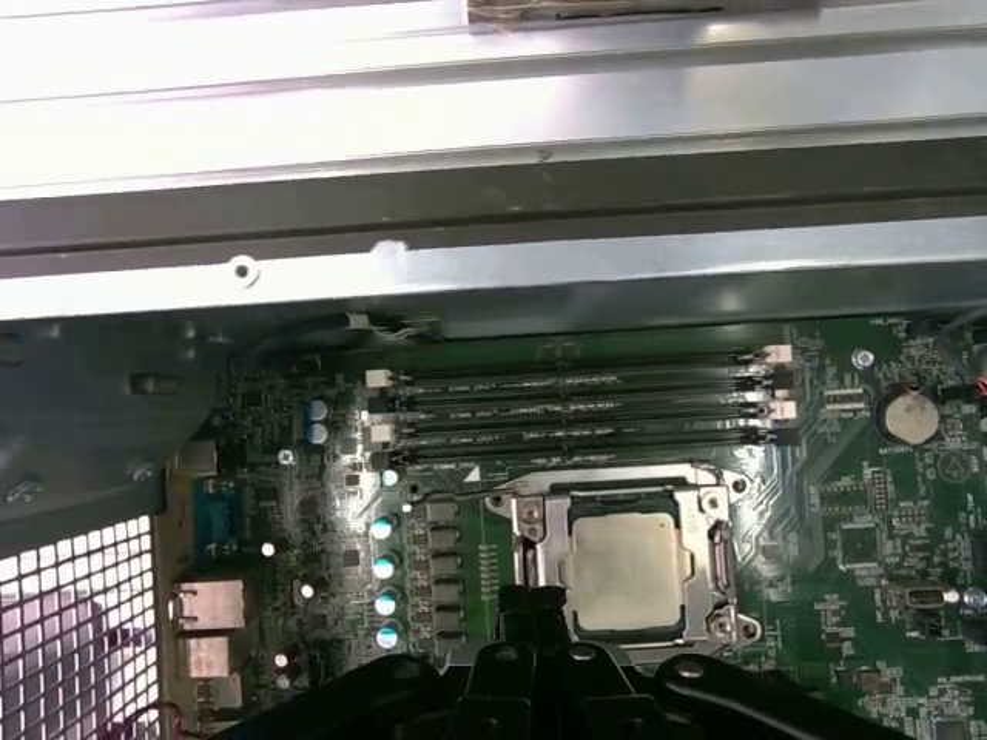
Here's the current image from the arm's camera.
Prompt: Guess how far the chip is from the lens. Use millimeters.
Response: 229

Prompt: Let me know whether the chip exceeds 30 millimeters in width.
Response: Yes

